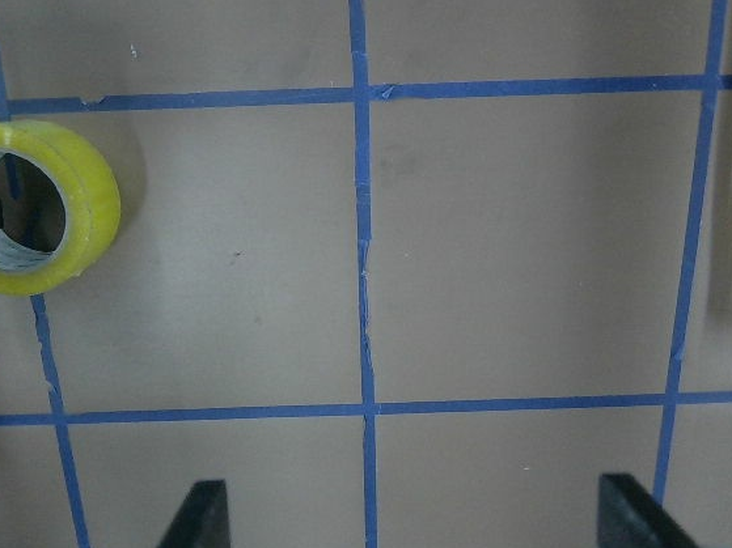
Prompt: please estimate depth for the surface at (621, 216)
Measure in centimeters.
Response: 43.9 cm

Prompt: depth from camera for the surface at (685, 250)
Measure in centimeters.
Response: 44.7 cm

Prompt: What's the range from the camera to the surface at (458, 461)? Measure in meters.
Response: 0.498 m

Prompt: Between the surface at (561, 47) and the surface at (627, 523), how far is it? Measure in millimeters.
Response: 351 mm

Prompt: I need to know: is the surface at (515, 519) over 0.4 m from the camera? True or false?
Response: true

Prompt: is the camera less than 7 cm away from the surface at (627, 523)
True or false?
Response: false

